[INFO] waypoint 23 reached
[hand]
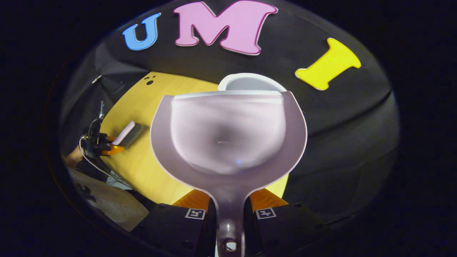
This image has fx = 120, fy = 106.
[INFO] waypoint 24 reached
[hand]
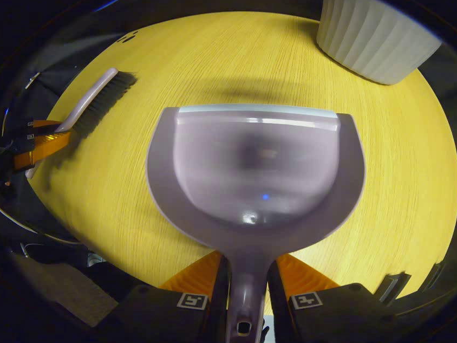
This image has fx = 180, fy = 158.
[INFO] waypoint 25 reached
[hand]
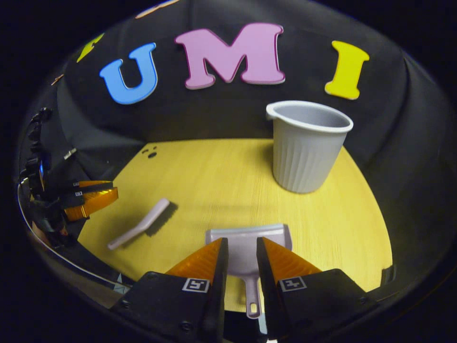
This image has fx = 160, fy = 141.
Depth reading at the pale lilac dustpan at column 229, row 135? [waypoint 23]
16 cm
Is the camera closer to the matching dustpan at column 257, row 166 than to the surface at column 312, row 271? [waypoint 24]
no
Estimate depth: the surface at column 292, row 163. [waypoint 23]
11 cm
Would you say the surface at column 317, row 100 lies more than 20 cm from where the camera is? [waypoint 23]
yes
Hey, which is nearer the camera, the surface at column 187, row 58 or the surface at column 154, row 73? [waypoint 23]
the surface at column 187, row 58
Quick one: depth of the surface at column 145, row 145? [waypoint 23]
40 cm
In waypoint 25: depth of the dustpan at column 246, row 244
30 cm
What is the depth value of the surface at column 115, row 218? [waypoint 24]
18 cm
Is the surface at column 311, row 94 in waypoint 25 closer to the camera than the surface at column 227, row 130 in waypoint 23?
no
